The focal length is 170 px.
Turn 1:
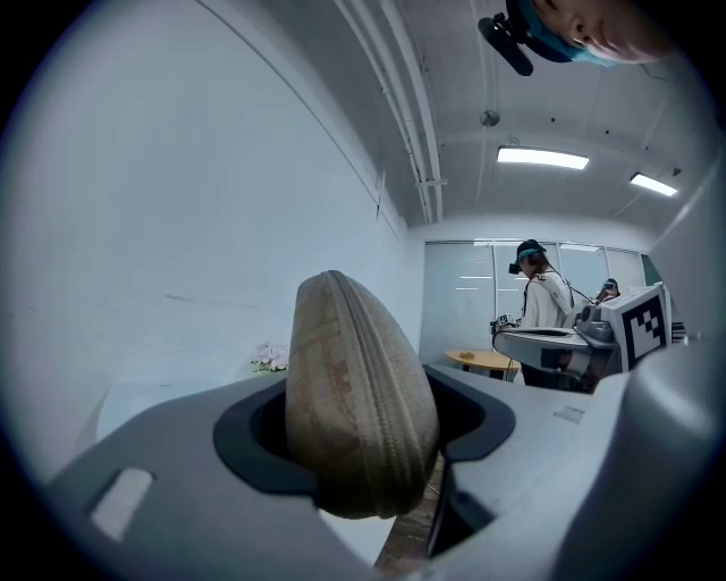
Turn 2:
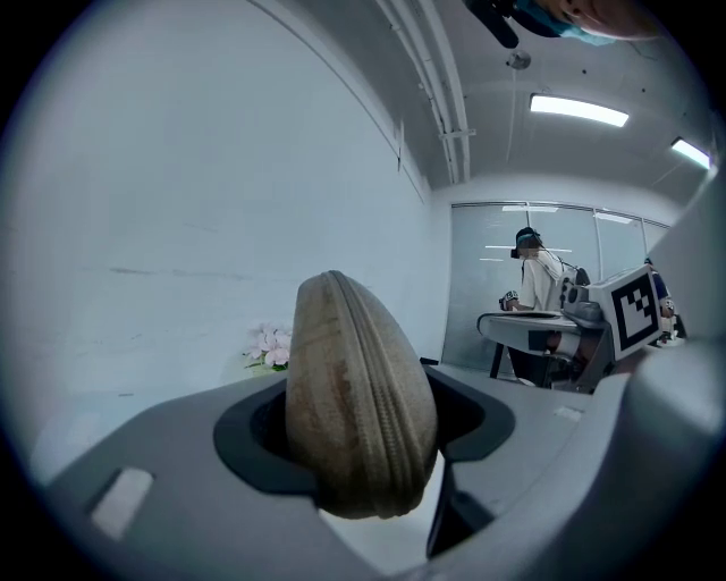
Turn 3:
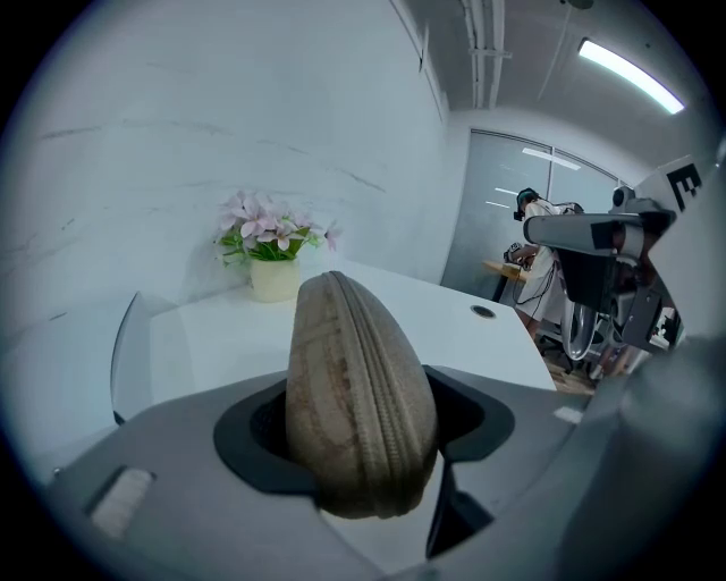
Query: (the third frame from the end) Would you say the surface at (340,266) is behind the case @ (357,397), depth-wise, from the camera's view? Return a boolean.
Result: True
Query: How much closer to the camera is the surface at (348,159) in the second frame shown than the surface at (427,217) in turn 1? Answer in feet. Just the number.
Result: 5.8
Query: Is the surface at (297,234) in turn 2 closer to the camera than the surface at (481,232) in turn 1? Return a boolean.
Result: True
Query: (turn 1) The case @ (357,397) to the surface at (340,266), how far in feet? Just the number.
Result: 3.3
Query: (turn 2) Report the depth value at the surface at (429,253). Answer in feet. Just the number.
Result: 6.7
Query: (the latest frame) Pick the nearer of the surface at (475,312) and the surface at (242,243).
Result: surface at (242,243)
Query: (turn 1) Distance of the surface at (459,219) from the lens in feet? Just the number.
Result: 7.8
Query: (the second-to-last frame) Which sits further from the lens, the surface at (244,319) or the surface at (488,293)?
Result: surface at (488,293)
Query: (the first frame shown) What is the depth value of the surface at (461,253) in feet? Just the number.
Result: 7.6
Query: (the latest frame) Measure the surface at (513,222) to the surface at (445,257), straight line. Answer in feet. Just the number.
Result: 3.1
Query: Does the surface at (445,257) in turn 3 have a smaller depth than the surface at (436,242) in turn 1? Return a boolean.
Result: True
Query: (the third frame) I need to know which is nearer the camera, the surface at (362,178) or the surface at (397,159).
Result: surface at (362,178)
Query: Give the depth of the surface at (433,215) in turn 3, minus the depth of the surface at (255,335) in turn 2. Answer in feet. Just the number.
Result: 4.3
